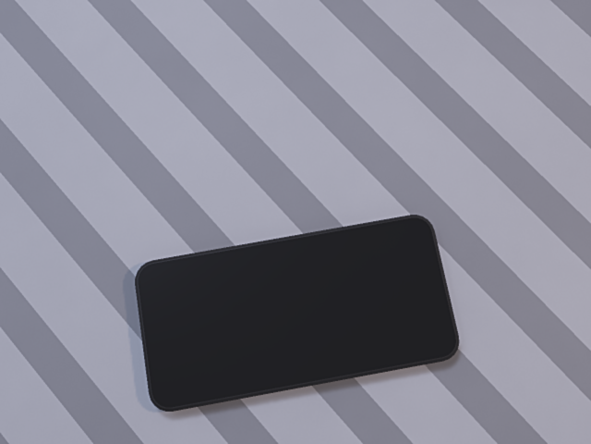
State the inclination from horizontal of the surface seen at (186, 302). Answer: ~0°.
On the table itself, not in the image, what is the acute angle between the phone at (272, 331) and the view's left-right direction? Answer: ~10°.
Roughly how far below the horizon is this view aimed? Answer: ~78°.
